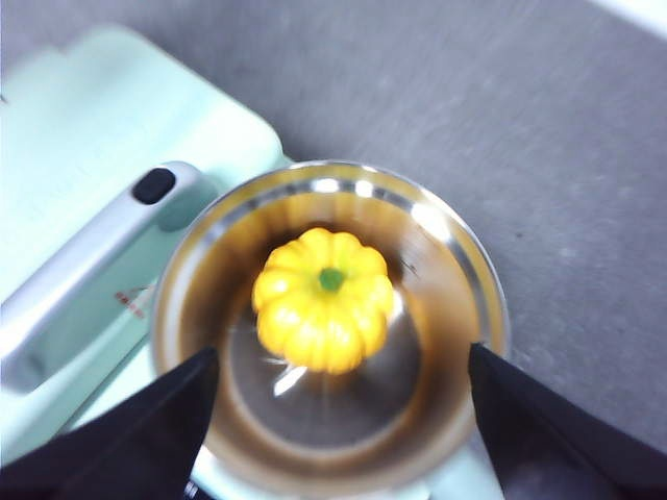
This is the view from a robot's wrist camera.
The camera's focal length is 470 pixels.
- what sideways move puts the gripper in line with the yellow pumpkin located at (x=324, y=300)?
- 0.010 m left
- Looking down the gripper's axis, how far ahead of the tips is the yellow pumpkin located at (x=324, y=300)?
A. 0.061 m
B. 0.395 m
C. 0.114 m
D. 0.212 m
- C
